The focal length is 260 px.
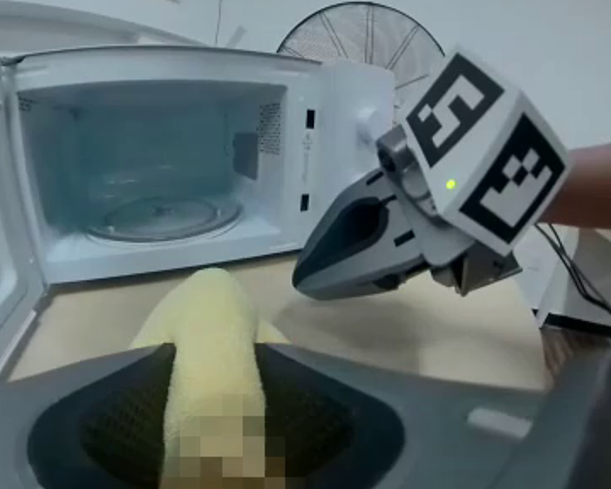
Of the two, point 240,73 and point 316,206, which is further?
point 316,206

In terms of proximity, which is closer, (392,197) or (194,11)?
(392,197)

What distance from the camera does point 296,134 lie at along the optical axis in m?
0.286

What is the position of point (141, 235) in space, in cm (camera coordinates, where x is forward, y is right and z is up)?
(25.9, -19.0, 0.9)

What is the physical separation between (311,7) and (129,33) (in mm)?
1069

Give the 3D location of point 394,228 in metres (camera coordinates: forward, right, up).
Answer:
(0.177, 0.059, 0.010)

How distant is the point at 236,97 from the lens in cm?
34.9

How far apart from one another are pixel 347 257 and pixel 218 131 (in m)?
0.404

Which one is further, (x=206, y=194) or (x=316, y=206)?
(x=206, y=194)

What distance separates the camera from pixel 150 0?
78.7 centimetres

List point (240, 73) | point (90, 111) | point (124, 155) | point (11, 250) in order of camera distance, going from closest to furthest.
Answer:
point (11, 250) → point (240, 73) → point (90, 111) → point (124, 155)

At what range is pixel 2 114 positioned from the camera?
9.5 cm

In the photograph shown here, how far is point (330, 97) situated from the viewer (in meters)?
0.278

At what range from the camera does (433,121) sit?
0.450 ft

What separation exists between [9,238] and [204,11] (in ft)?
5.906

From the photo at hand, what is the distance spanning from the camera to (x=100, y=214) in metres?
0.300

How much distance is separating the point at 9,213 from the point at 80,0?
118.1 centimetres

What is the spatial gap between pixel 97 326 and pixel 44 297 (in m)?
0.088

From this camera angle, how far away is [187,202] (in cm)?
39.1

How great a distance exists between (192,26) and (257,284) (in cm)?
164.5

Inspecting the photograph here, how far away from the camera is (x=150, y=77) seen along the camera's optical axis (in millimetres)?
174

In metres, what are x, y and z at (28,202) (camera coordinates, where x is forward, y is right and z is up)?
(0.143, -0.249, 0.035)

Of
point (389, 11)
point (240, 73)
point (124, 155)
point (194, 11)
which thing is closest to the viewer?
point (240, 73)
